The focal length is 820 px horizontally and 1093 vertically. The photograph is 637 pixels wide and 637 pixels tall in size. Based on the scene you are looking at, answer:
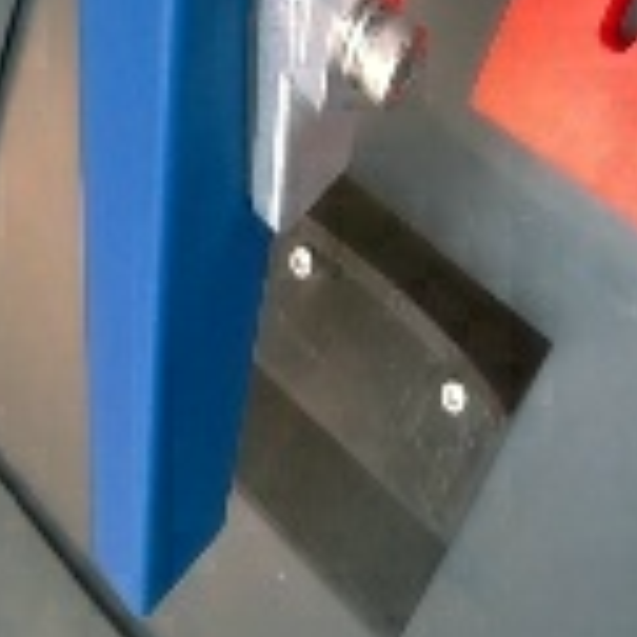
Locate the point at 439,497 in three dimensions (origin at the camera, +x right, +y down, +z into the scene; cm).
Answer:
(4.9, 5.5, 35.3)

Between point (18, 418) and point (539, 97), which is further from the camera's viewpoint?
point (18, 418)

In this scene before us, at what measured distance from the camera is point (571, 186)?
1.049 ft

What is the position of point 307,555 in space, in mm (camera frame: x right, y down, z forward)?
(-5, 74, 348)

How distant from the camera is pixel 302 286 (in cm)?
36.4

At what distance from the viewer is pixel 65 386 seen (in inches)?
17.30

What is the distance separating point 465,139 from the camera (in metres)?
0.333

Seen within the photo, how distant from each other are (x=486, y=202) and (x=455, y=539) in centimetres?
10.8

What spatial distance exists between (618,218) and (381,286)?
0.091m

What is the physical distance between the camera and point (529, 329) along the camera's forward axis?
33.0 cm

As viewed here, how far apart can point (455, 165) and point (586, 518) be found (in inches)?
4.52

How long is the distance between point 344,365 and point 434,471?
49 millimetres

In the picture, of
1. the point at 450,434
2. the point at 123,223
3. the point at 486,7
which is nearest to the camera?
the point at 123,223

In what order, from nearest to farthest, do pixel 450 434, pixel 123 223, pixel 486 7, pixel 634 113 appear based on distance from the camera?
pixel 123 223 → pixel 634 113 → pixel 486 7 → pixel 450 434

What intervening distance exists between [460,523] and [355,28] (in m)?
0.273

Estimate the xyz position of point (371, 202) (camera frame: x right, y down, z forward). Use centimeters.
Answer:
(2.1, -3.7, 35.0)

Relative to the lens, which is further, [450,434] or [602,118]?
[450,434]

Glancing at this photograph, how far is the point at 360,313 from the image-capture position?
1.162 ft

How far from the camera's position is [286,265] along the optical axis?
1.197ft

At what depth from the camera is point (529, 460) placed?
1.126 ft

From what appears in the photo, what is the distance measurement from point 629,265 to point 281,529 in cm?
15.6

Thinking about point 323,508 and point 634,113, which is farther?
point 323,508

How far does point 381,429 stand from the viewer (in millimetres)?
359
